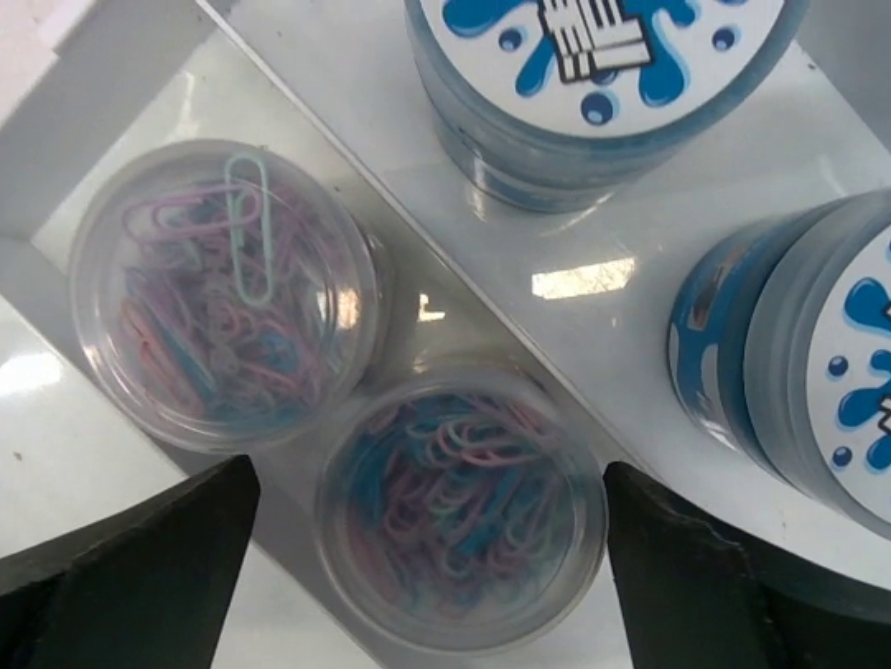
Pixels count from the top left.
Robot, is the white tray seen at (43, 124) under 7.9 centimeters from your finger tips?
[A] Yes
[B] No
[B] No
